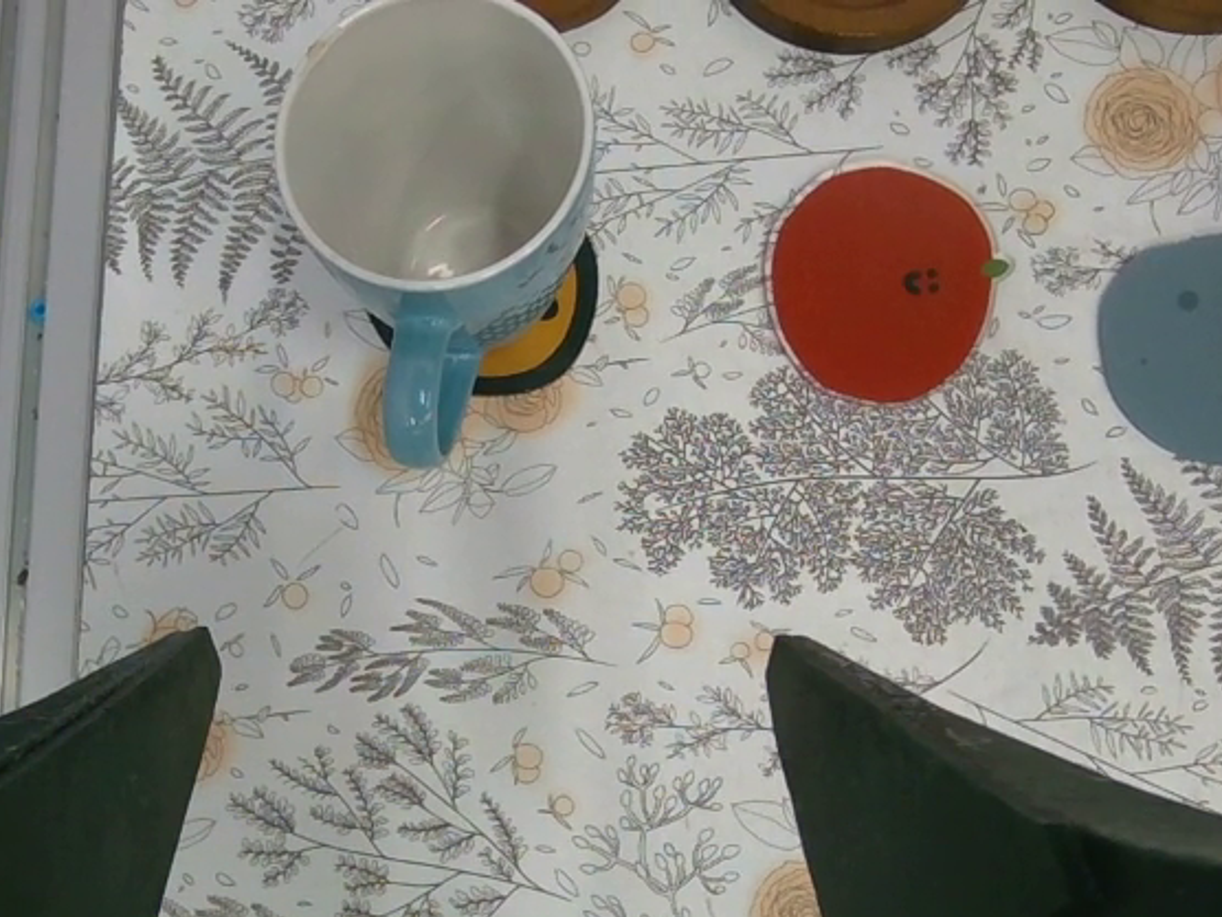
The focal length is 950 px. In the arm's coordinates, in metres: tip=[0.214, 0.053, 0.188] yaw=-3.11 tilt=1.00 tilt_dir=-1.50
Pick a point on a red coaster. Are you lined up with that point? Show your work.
Red coaster: at (882, 247)
Going straight down, the gripper lands at: (531, 659)
Offset right in the picture ≈ 0.126 m
Offset up in the picture ≈ 0.145 m
Picture right, in the arm's axes = (cos(yaw), sin(yaw)) = (cos(-3.11), sin(-3.11)) = (-1.000, -0.032)
Picture up, in the arm's axes = (-sin(yaw), cos(yaw)) = (0.032, -1.000)
Move = offset right × picture right + offset up × picture up = 0.126 × (-1.000, -0.032) + 0.145 × (0.032, -1.000) = (-0.121, -0.149) m
Goal = tip + move = (0.214, 0.053) + (-0.121, -0.149) = (0.093, -0.096) m
Distance to move = √((-0.121)² + (-0.149)²) = 0.192 m
Lined up (within 0.02 m)? 0.192 ≥ 0.02, so no
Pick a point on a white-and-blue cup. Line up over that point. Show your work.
White-and-blue cup: at (436, 122)
Going straight down, the gripper lands at: (531, 659)
Offset right in the picture ≈ -0.027 m
Offset up in the picture ≈ 0.167 m
Picture right, in the arm's axes = (cos(yaw), sin(yaw)) = (cos(-3.11), sin(-3.11)) = (-1.000, -0.032)
Picture up, in the arm's axes = (-sin(yaw), cos(yaw)) = (0.032, -1.000)
Move = offset right × picture right + offset up × picture up = -0.027 × (-1.000, -0.032) + 0.167 × (0.032, -1.000) = (0.032, -0.166) m
Goal = tip + move = (0.214, 0.053) + (0.032, -0.166) = (0.246, -0.113) m
Distance to move = √(0.032² + (-0.166)²) = 0.169 m
Already lined up (within 0.02 m)? 0.169 ≥ 0.02, so no
